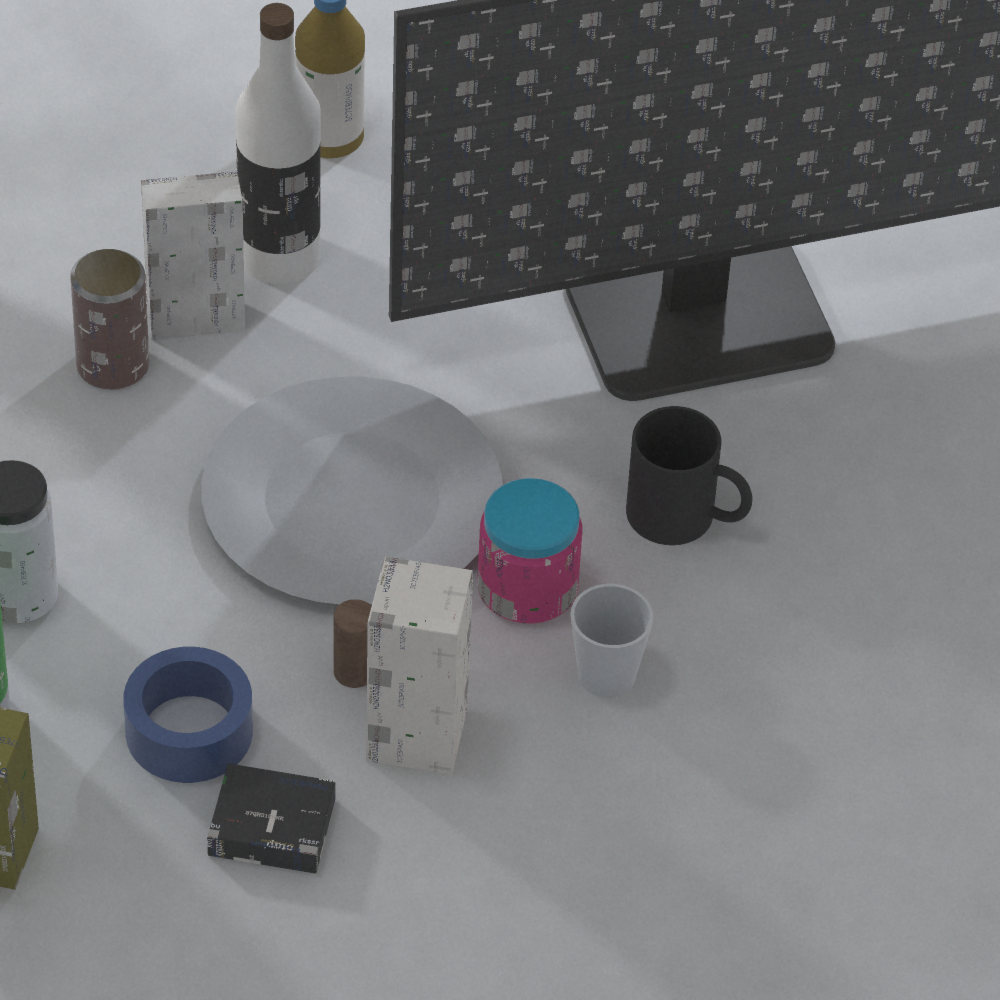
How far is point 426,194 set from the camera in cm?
350.8

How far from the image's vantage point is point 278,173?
3.644 metres

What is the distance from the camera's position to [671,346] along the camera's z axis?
370.4 centimetres

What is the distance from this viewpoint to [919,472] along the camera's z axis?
11.902ft

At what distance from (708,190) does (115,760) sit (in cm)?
73.9

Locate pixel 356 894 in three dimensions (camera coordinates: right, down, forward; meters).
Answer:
(-0.117, 0.321, 3.308)

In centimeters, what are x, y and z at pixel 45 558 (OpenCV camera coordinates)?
(-38.4, 4.9, 343.1)

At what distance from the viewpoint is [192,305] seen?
3676mm

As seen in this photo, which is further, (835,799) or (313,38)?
(313,38)

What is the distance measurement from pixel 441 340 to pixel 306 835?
590 millimetres

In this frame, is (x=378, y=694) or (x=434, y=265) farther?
(x=434, y=265)

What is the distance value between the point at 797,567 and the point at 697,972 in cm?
43.9

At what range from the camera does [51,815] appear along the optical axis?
335.0cm

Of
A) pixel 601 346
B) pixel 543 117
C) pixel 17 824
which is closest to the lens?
pixel 17 824

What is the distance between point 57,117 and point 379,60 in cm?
31.9

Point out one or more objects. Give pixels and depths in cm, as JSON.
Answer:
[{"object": "bottle", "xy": [279, 159], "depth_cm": 363.1}]

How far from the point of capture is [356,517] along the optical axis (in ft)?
11.699

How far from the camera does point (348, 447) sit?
361.9 centimetres
